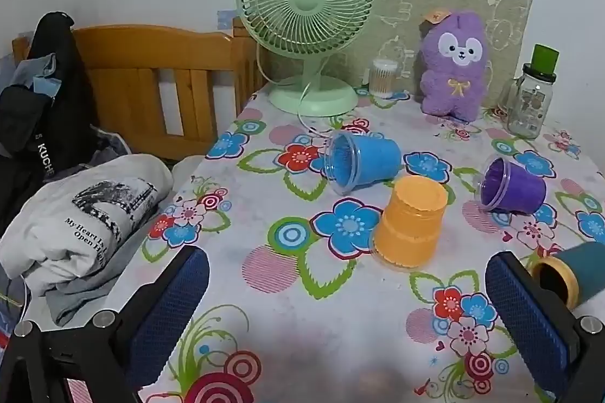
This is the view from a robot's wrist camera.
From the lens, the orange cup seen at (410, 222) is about 29.5 cm away.
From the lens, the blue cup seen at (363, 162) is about 39.0 cm away.
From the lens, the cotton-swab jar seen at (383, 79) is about 67.6 cm away.
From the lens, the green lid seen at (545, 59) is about 52.5 cm away.
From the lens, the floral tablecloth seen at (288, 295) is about 28.4 cm away.
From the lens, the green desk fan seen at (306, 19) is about 46.4 cm away.
